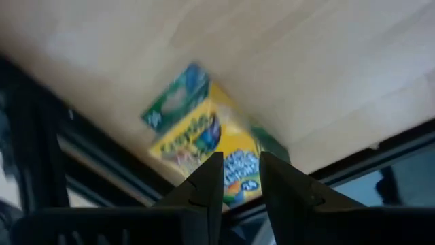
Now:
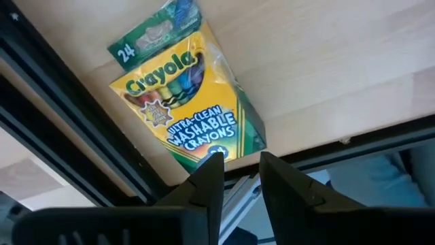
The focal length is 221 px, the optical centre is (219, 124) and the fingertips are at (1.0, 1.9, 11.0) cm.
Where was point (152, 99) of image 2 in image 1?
[183, 154]
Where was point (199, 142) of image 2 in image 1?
[231, 180]
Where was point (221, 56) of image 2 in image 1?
[232, 111]
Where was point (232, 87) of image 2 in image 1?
[248, 132]
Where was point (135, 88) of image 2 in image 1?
[168, 149]
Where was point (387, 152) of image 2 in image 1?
[423, 151]
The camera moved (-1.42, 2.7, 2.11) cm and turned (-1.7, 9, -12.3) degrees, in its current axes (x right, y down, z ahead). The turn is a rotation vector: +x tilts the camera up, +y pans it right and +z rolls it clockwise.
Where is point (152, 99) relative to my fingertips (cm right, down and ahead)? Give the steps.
Match in image 1: (183, 154)
Lens distortion: small
Without the rotation = (183, 154) rotated by (1.7, -9, 12.3) degrees = (141, 136)
Parallax in y = 136 − 99 = 37 px
Pixels from centre = 136 − 124 = 12 px
Depth = (focal length × move down − pixels from centre × move ahead) ÷ parallax = (221 × 2.7 − 12 × 2.11) ÷ 37 = (596.7 − 25.32) ÷ 37 = 571.38 ÷ 37 = 15.4 cm
Right of the camera = (x − centre x) × depth ÷ focal length = (152 − 219) × 15.4 ÷ 221 = -4.7 cm
Down from the camera = (y − centre y) × depth ÷ focal length = (99 − 124) × 15.4 ÷ 221 = -1.7 cm
From the fingertips = (right, down, depth) − fingertips = (-4.7, -1.7, 15.4) − (1.0, 1.9, 11.0) = (-5.7, -3.6, 4.4) cm
Between the fingers? no
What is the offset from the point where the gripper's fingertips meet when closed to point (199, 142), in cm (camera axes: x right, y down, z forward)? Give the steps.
Match in image 1: (231, 180)
Lens distortion: small
Without the rotation = (231, 180) rotated by (1.7, -9, 12.3) degrees = (185, 171)
Parallax in y = 171 − 142 = 29 px
Pixels from centre = 171 − 124 = 47 px
Depth = (focal length × move down − pixels from centre × move ahead) ÷ parallax = (221 × 2.7 − 47 × 2.11) ÷ 29 = (596.7 − 99.17) ÷ 29 = 497.53 ÷ 29 = 17.2 cm
Right of the camera = (x − centre x) × depth ÷ focal length = (199 − 219) × 17.2 ÷ 221 = -1.6 cm
Down from the camera = (y − centre y) × depth ÷ focal length = (142 − 124) × 17.2 ÷ 221 = 1.4 cm
From the fingertips = (right, down, depth) − fingertips = (-1.6, 1.4, 17.2) − (1.0, 1.9, 11.0) = (-2.6, -0.5, 6.2) cm
Between the fingers? no
